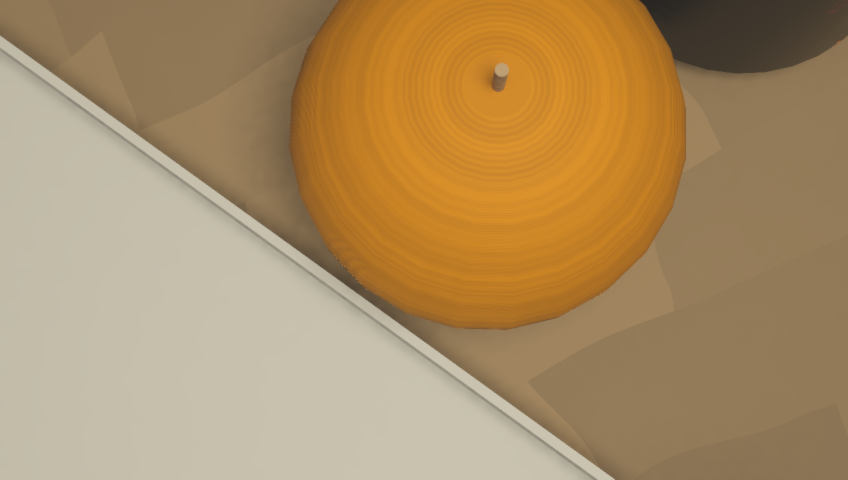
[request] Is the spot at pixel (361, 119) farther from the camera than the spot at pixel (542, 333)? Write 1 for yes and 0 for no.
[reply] 0
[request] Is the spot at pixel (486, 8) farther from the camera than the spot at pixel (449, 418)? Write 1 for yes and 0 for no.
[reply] 0
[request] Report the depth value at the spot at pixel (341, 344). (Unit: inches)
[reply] 11.8 in.
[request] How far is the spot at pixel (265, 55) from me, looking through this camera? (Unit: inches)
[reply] 12.3 in.
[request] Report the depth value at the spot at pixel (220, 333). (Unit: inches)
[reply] 11.8 in.
